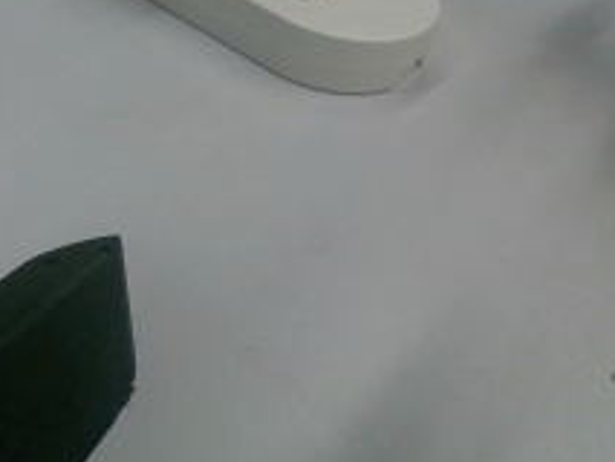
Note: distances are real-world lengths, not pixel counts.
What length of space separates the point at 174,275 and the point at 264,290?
3.0cm

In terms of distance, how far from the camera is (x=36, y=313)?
0.071 metres

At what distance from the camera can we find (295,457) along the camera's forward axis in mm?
184

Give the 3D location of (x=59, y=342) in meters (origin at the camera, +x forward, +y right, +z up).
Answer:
(0.075, -0.028, -0.013)

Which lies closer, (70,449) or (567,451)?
(70,449)

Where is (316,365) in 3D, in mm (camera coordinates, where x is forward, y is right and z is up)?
(204, 3, -43)

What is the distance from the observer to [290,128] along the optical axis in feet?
0.899

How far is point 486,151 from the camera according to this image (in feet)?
0.930

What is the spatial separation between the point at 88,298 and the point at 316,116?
213 millimetres

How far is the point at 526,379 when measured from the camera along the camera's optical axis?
0.210m

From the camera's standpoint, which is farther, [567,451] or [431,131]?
[431,131]

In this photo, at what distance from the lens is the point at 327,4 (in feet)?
0.940

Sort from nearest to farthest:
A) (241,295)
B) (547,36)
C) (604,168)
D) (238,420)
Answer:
(238,420) < (241,295) < (604,168) < (547,36)

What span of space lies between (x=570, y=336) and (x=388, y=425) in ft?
0.265

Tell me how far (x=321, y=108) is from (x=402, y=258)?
87 millimetres

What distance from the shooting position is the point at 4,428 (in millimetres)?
67

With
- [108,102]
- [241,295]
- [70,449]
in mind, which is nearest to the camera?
[70,449]

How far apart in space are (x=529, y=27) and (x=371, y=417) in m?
0.273

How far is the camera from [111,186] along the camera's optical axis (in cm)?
24.0

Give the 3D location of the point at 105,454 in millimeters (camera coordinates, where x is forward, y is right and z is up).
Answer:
(178, -54, -61)

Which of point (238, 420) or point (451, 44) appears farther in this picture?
point (451, 44)

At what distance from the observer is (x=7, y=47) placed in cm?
28.1

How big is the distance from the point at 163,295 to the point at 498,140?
171 millimetres
